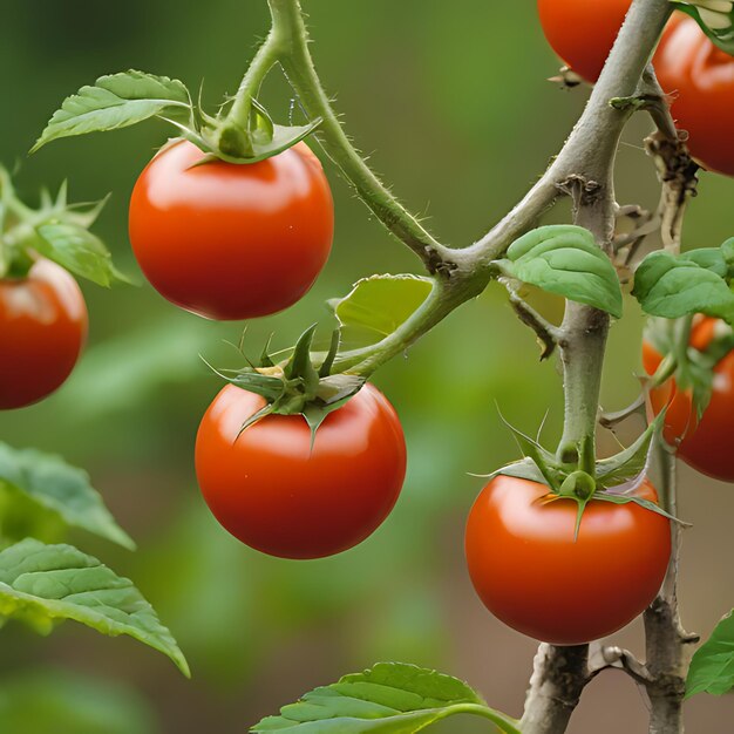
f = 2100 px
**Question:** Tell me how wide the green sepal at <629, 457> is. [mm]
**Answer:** 7

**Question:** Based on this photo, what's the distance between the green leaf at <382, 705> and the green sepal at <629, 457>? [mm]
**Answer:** 88

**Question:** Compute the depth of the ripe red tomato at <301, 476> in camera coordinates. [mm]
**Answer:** 492

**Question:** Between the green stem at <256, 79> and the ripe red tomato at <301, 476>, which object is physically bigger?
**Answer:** ripe red tomato

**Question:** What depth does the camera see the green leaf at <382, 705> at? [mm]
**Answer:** 517

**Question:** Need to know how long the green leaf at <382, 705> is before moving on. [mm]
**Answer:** 65

